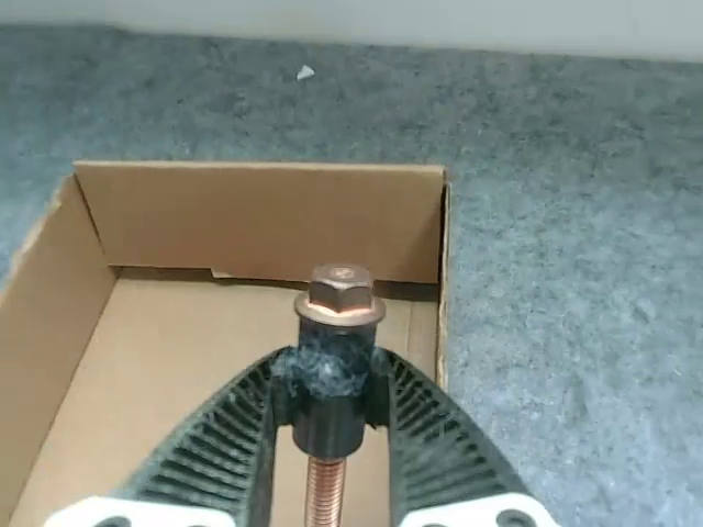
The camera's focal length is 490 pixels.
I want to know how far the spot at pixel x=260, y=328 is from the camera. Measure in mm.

207 millimetres

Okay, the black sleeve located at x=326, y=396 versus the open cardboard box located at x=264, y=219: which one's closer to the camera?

the black sleeve

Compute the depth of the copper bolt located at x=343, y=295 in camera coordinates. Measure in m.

0.099 metres

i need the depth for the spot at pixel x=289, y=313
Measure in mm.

210 millimetres

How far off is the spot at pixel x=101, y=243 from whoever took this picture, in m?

0.217 metres

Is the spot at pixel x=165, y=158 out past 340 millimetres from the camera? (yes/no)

no

